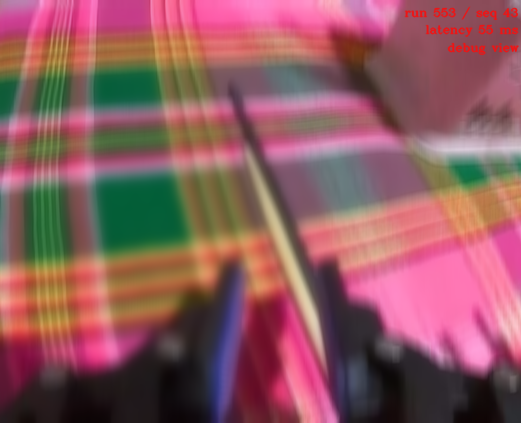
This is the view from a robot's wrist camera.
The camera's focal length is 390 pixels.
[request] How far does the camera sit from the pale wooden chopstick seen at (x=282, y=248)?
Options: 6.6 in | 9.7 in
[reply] 6.6 in
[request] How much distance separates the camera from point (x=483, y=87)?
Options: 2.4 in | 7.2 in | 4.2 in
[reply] 7.2 in
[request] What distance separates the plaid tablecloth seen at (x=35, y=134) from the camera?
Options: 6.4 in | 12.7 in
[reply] 6.4 in
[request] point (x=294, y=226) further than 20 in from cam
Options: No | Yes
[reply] No
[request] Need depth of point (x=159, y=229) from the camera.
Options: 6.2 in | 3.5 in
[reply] 6.2 in
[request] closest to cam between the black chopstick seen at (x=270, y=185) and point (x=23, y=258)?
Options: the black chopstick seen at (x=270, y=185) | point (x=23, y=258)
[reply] point (x=23, y=258)
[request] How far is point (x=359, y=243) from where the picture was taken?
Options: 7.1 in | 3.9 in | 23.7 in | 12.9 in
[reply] 7.1 in
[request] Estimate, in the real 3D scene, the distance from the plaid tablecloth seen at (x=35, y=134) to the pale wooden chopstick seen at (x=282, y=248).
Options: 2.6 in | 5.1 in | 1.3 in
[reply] 5.1 in
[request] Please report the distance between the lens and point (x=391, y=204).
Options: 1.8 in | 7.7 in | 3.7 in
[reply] 7.7 in
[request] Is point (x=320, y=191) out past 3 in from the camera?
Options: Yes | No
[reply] Yes
